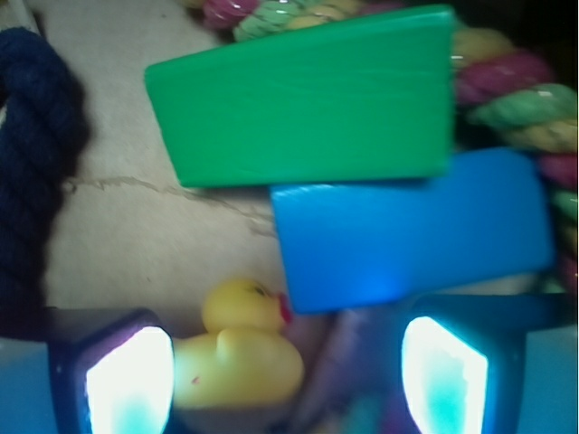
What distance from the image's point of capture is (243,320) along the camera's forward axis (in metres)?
0.07

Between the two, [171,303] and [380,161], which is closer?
[380,161]

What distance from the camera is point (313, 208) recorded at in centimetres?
7.0

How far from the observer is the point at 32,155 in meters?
0.08

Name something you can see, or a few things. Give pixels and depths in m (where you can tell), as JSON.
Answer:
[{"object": "blue block", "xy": [411, 225], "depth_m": 0.068}, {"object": "yellow duck", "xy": [240, 356]}, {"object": "dark blue rope", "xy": [26, 146]}, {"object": "multicoloured rope", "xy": [516, 89]}, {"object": "green block", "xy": [302, 96], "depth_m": 0.062}]

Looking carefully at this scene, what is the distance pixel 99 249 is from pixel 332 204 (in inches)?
2.74

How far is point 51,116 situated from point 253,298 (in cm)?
7.6

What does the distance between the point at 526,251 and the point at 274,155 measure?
64 mm

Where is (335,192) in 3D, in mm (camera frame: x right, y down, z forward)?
(14, -7, 69)

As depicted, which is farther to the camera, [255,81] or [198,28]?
[198,28]

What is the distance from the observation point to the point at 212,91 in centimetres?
6.6

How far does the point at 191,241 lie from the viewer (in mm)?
88

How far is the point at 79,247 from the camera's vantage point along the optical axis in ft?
0.29

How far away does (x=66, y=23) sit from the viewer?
0.09 meters

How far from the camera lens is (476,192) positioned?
6.7cm

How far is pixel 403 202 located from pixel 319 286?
27 mm

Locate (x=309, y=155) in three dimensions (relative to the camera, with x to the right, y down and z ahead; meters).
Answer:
(0.008, -0.015, 0.066)

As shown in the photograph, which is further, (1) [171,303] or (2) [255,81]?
(1) [171,303]
